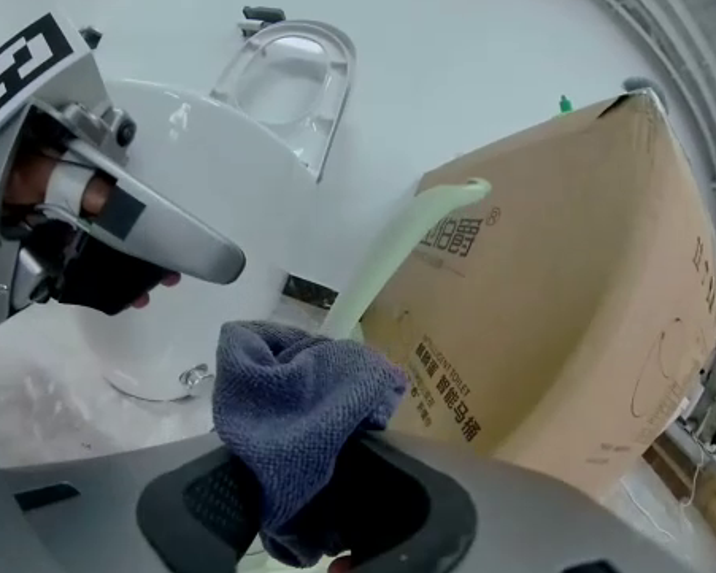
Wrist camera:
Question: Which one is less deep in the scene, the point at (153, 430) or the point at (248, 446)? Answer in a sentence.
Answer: Looking at the point at (153, 430) and the point at (248, 446), what sits nearer the lens is the point at (248, 446).

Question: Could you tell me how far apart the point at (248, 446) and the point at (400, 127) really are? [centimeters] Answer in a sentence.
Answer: The segment joining the point at (248, 446) and the point at (400, 127) has a length of 101.9 centimeters.

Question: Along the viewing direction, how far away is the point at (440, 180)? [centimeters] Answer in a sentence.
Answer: From the lens, the point at (440, 180) is about 67.8 centimeters away.

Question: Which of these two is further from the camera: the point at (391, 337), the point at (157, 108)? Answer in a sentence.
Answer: Between the point at (391, 337) and the point at (157, 108), the one lying at greater depth is the point at (391, 337).

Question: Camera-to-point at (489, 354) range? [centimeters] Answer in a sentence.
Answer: The point at (489, 354) appears at a camera distance of 30.2 centimeters.

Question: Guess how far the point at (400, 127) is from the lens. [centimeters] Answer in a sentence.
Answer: The point at (400, 127) sits 82.6 centimeters from the camera.

